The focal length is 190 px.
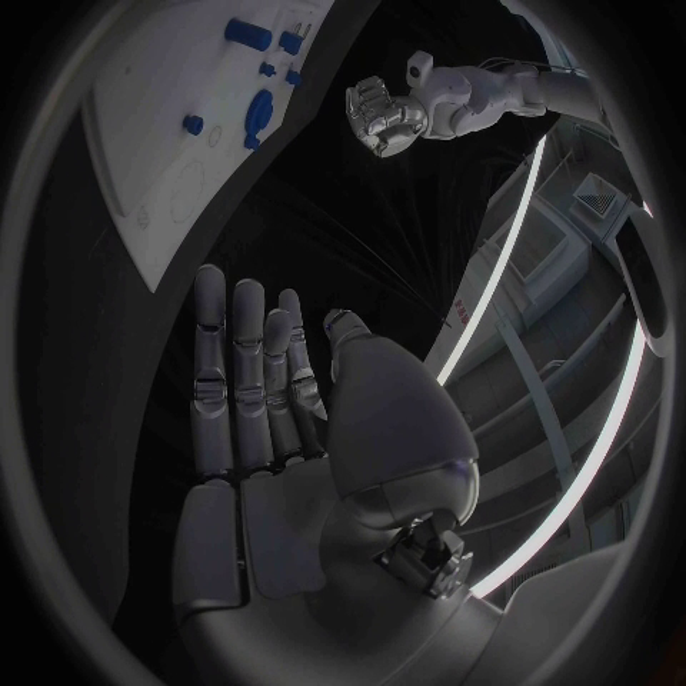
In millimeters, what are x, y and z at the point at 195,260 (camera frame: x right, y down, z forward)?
(-244, -111, 264)

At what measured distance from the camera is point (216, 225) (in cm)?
28.7

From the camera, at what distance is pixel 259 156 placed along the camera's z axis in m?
0.307

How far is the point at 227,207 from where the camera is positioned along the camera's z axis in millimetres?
297

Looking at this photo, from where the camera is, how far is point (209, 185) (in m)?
0.189

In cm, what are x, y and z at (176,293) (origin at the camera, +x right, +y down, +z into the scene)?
(-25.5, -6.1, 23.6)

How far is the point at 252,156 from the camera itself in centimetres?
27.5

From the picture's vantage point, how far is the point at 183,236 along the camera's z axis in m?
0.184

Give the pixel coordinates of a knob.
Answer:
[259, 113]

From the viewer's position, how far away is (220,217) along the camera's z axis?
290 mm

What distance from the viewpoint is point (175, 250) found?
0.582 ft
